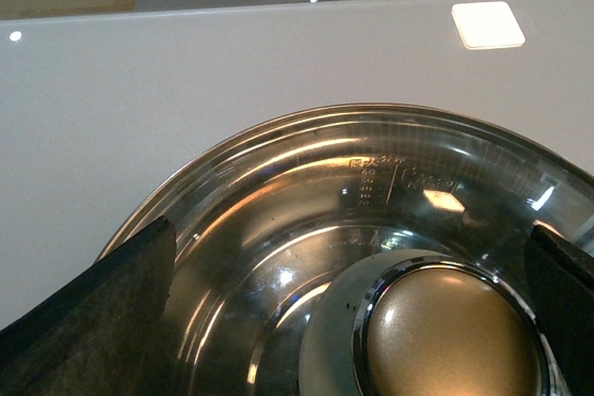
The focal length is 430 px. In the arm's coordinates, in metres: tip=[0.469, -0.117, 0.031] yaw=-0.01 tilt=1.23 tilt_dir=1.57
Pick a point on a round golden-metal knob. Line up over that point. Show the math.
Round golden-metal knob: at (454, 333)
Going straight down, the gripper lands at: (339, 284)
Offset right in the image ≈ 0.023 m
Offset up in the image ≈ -0.021 m
Image right, in the arm's axes = (cos(yaw), sin(yaw)) = (cos(-0.01), sin(-0.01)) = (1.000, -0.010)
Image up, in the arm's axes = (-sin(yaw), cos(yaw)) = (0.010, 1.000)
Move = offset right · image right + offset up · image up = 0.023 · (1.000, -0.010) + (-0.021) · (0.010, 1.000) = (0.023, -0.021) m
Target = tip + move = (0.469, -0.117) + (0.023, -0.021) = (0.492, -0.138) m
Distance to move = √(0.023² + (-0.021)²) = 0.031 m
Lined up before moving (within 0.02 m)? 0.031 ≥ 0.02, so no
